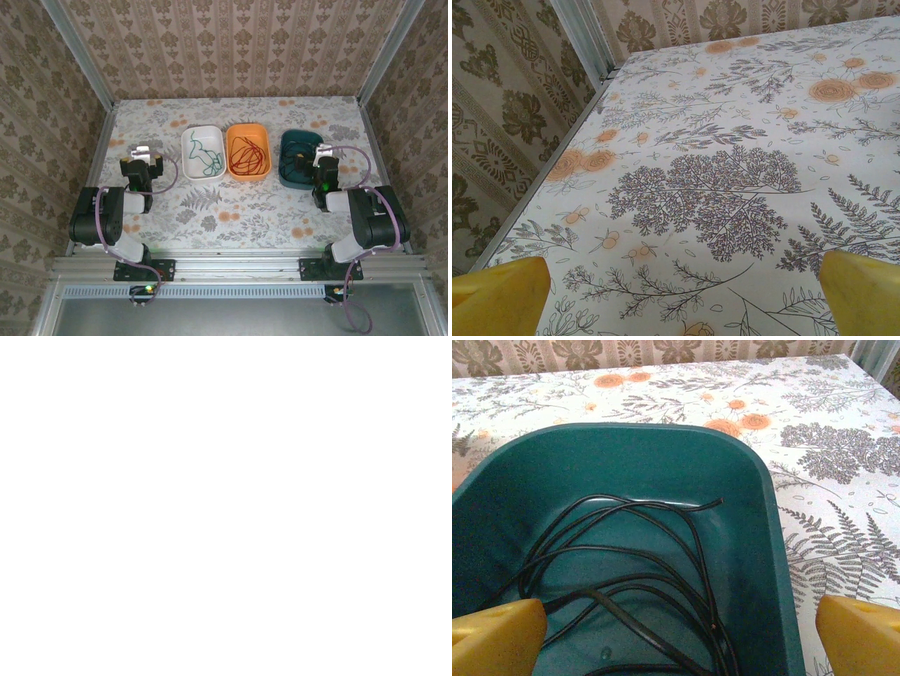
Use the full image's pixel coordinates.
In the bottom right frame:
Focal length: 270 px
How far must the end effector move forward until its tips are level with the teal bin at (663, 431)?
Approximately 10.1 cm

